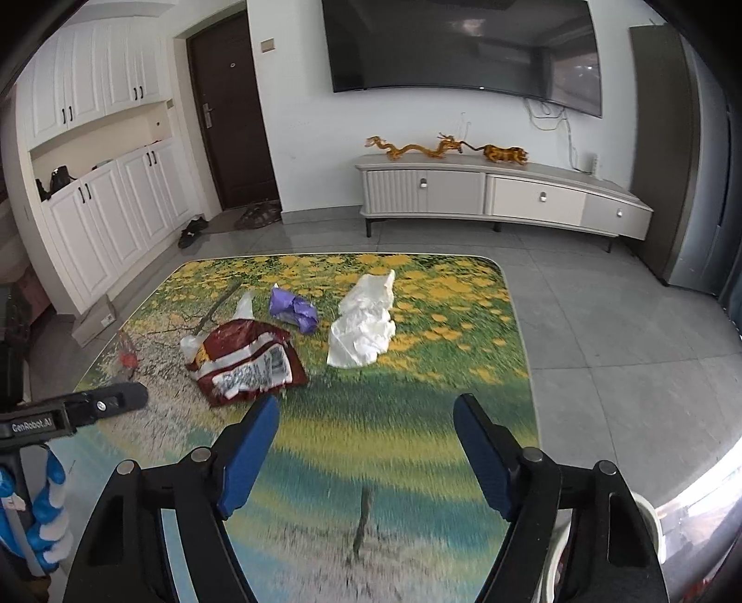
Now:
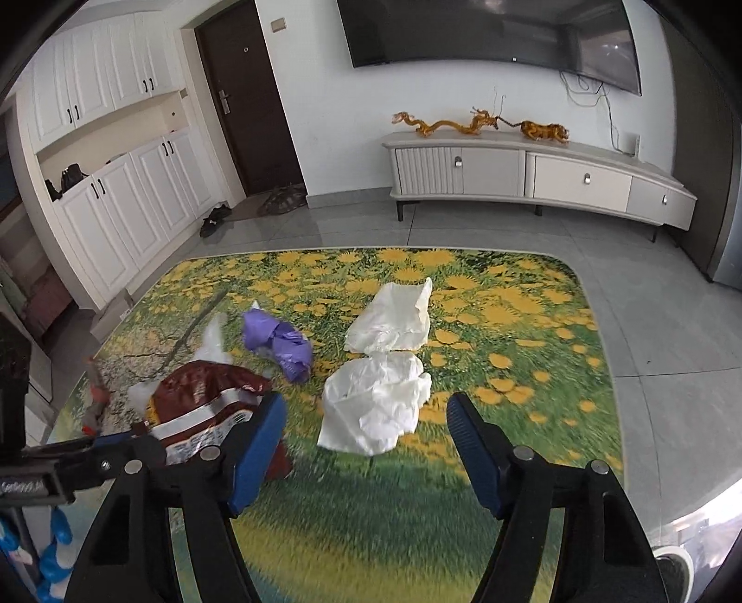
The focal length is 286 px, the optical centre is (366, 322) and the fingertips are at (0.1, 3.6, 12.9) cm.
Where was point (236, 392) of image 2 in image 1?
[270, 335]
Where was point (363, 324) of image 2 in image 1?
[350, 298]
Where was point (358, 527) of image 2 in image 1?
[356, 409]
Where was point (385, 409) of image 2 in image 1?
[368, 336]
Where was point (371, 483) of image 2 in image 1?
[361, 384]
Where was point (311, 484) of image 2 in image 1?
[323, 389]
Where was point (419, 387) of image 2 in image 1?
[388, 326]
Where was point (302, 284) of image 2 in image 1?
[302, 277]
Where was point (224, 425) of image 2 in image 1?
[260, 358]
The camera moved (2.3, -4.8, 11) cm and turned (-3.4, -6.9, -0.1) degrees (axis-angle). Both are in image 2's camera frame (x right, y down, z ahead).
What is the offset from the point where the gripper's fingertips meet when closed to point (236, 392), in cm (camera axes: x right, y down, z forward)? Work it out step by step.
Same point in image 1: (270, 335)
Lens distortion: too large to triangulate
Estimated depth: about 16.3 cm
Right of the camera: about -8.2 cm
Down from the camera: about 4.4 cm
Offset = (right, down, depth) - fingertips = (-8.2, 4.4, 16.3) - (0.1, 3.6, 12.9) = (-8.3, 0.8, 3.4) cm
Between the fingers? no
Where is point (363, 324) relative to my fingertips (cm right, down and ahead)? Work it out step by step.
Same point in image 1: (350, 298)
Lens distortion: small
With the camera's turn undone = (350, 298) rotated by (3.4, 6.9, 0.1) degrees = (385, 281)
Shift in y = 281 - 324 = -43 px
Pixels from centre = 281 - 322 = -41 px
Depth = (focal length * move down - pixels from centre * move ahead) / shift = (286 * (-4.8) - (-41) * 11) / (-43) = (-1372.8 - (-451)) / (-43) = -921.8 / (-43) = 21.4 cm
Right of the camera = (x - centre x) * depth / focal length = (363 - 366) * 21.4 / 286 = -0.2 cm
Down from the camera = (y - centre y) * depth / focal length = (324 - 322) * 21.4 / 286 = 0.1 cm
Offset = (right, down, depth) - fingertips = (-0.2, 0.1, 21.4) - (0.1, 3.6, 12.9) = (-0.3, -3.5, 8.5) cm
Between the fingers? no
